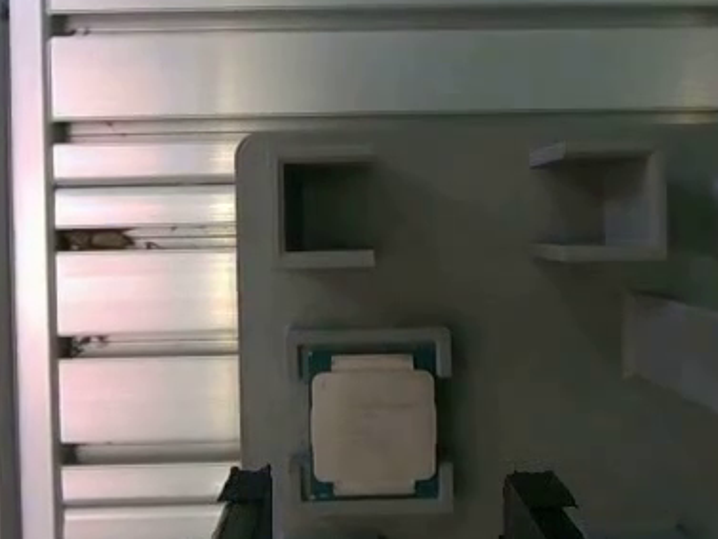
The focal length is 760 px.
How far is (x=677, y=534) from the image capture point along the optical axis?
11.15 inches

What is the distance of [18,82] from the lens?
0.27 meters

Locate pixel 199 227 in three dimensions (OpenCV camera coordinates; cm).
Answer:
(-5.9, -1.6, 27.9)

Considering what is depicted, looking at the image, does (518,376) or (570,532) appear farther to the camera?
(518,376)

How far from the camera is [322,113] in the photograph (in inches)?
10.85

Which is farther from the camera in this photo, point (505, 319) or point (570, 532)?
point (505, 319)

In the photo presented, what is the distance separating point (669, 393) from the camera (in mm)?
285

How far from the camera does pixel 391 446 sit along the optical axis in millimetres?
266

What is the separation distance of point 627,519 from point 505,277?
10.1 cm

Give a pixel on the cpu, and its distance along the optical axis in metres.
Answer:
(370, 425), 0.265 metres

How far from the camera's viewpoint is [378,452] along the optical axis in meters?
0.27

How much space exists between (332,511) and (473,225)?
4.43 inches

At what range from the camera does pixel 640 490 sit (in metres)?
0.29

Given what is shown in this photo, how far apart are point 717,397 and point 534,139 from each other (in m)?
0.11

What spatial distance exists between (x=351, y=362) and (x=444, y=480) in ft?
0.17

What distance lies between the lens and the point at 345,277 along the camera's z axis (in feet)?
0.90

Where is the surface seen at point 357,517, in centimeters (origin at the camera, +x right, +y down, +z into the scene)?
(-0.1, 9.0, 28.1)
